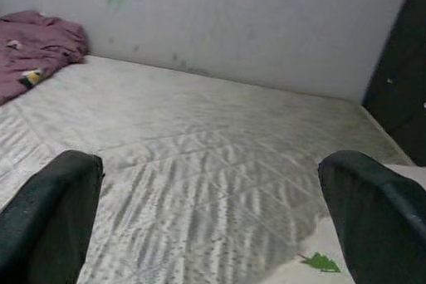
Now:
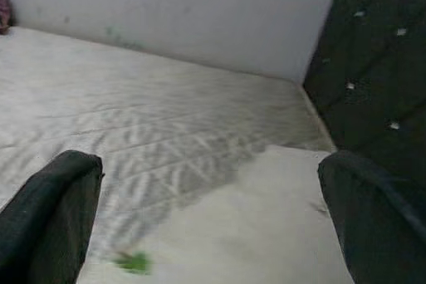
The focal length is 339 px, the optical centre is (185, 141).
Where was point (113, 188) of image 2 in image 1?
[233, 203]
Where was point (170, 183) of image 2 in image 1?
[280, 198]
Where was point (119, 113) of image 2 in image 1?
[210, 134]
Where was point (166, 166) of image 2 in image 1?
[270, 182]
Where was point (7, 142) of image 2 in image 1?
[128, 161]
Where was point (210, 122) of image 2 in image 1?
[292, 141]
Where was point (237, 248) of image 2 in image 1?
hidden
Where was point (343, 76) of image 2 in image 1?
[416, 97]
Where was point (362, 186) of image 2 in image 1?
on the gripper
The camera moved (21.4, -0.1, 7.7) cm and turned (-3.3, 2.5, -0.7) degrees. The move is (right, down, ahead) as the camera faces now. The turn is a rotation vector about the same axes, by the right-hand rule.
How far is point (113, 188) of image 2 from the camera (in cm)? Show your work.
In image 1: (233, 203)
Lens distortion: small
With the camera's turn undone = (233, 203) rotated by (3.3, -2.5, 0.7) degrees = (217, 183)
Disparity in x = 217 - 113 = 104 px
Pixels from centre = 217 - 185 = 32 px
Depth = (focal length * move right - pixels from centre * move ahead) / disparity = (339 * 21.4 - 32 * 7.7) / 104 = (7254.6 - 246.4) / 104 = 7008.2 / 104 = 67.4 cm
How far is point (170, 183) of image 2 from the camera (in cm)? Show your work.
In image 1: (280, 198)
Lens distortion: small
With the camera's turn undone = (280, 198) rotated by (3.3, -2.5, 0.7) degrees = (263, 179)
Disparity in x = 263 - 170 = 93 px
Pixels from centre = 263 - 185 = 78 px
Depth = (focal length * move right - pixels from centre * move ahead) / disparity = (339 * 21.4 - 78 * 7.7) / 93 = (7254.6 - 600.6) / 93 = 6654 / 93 = 71.5 cm
